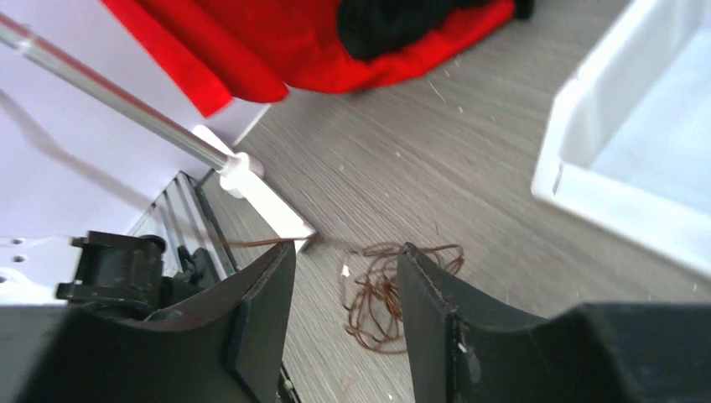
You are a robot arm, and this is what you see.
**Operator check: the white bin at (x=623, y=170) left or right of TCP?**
right

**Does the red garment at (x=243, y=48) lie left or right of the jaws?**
left

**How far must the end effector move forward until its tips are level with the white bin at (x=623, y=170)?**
roughly 93 mm

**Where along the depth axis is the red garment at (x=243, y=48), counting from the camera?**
roughly 307 mm

